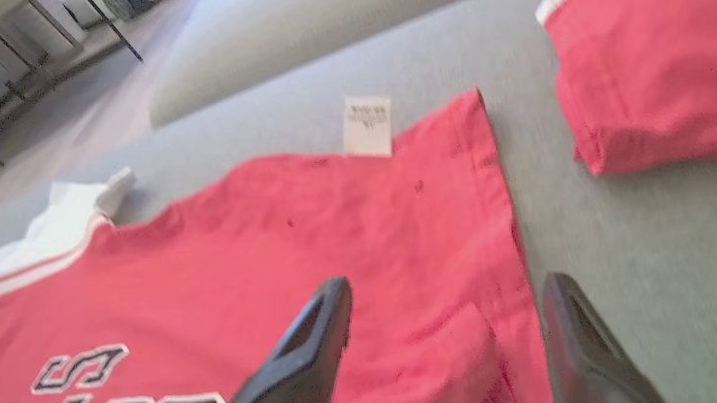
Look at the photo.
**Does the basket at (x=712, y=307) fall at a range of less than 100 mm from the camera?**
Not in the image.

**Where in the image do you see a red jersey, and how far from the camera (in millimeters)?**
(x=362, y=252), 227 mm

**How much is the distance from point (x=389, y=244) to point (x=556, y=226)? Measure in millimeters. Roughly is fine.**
76

